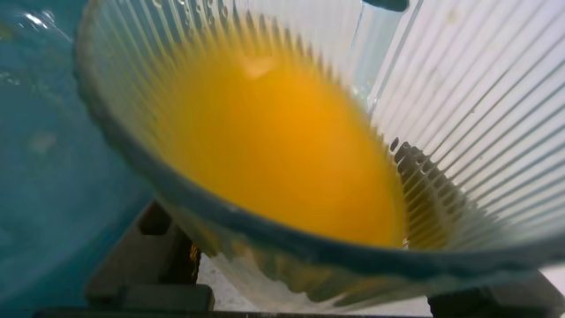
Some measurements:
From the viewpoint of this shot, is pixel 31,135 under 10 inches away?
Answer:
Yep.
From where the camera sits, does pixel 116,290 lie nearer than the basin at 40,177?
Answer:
Yep.
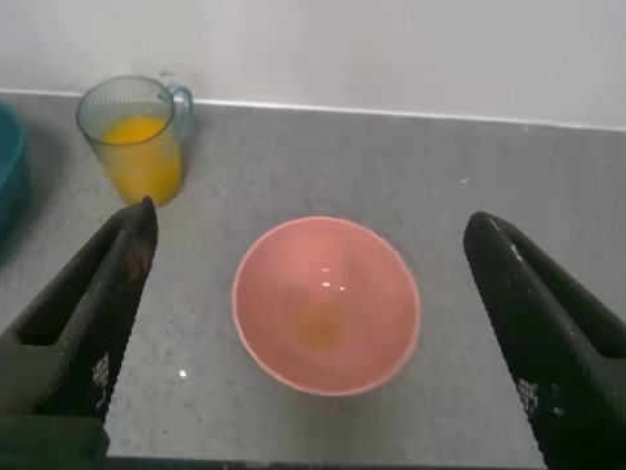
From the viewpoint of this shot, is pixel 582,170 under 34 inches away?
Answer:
Yep.
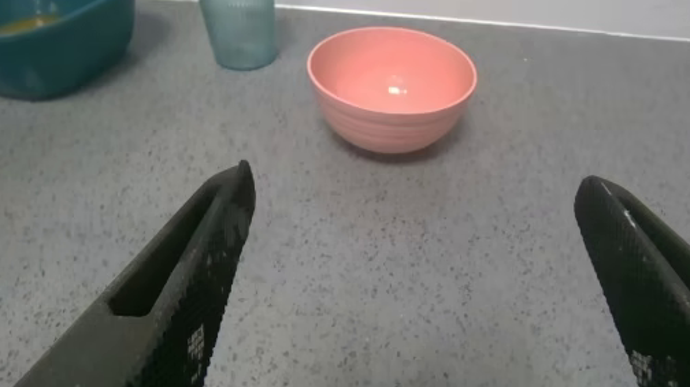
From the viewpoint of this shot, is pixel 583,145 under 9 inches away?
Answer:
Nope.
